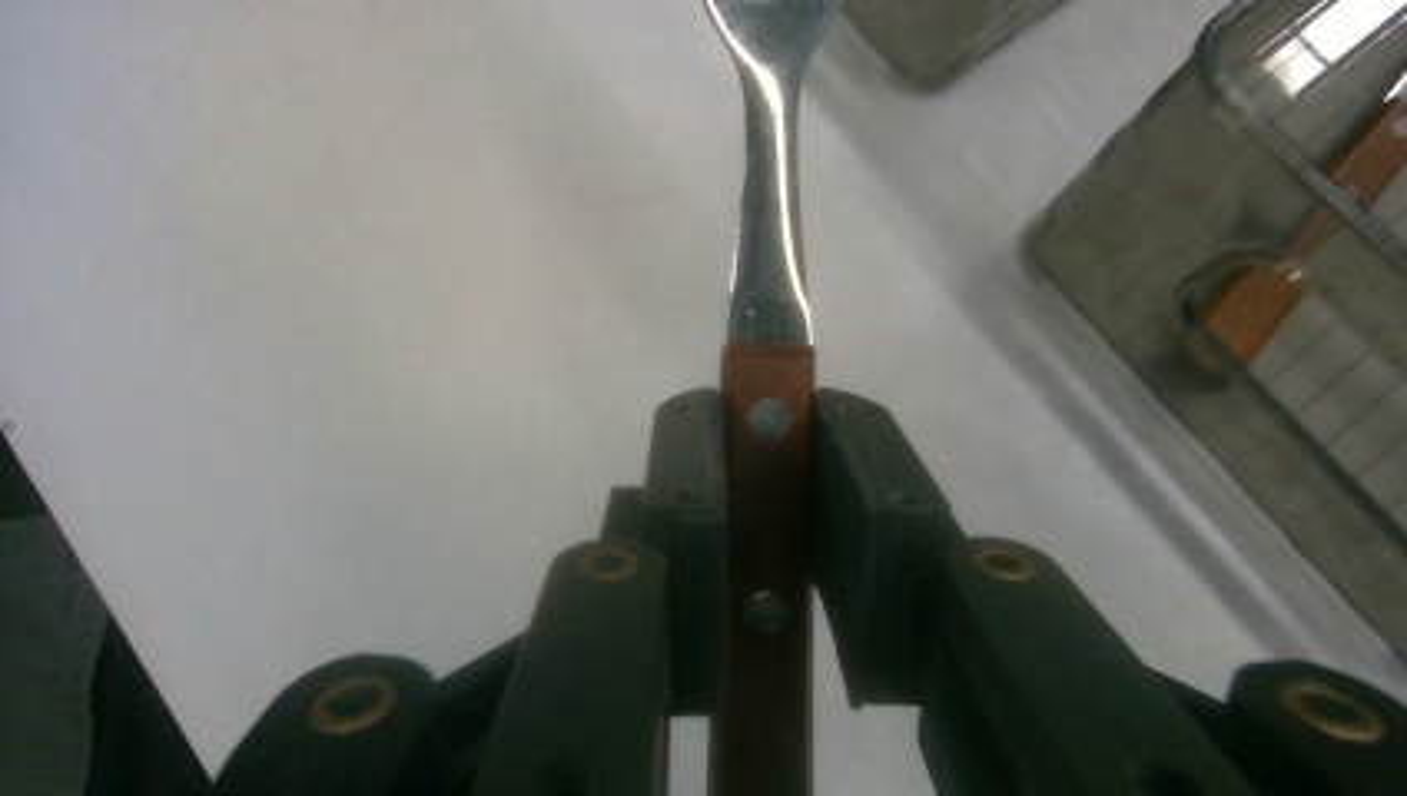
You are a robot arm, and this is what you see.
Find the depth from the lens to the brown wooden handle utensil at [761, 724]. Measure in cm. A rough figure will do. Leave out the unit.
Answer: 10
